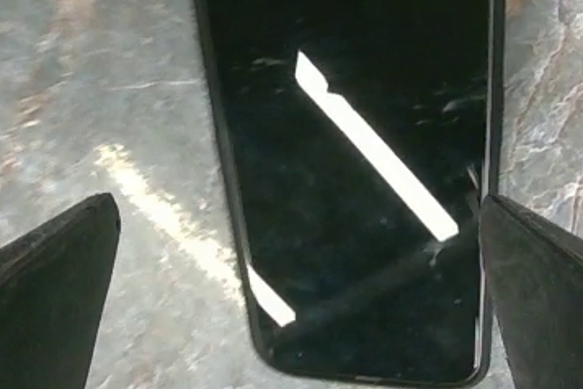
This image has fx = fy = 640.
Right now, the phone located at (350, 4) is 5 centimeters from the gripper tips.
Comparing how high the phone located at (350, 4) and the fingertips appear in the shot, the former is higher.
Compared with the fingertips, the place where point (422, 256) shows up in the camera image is lower.
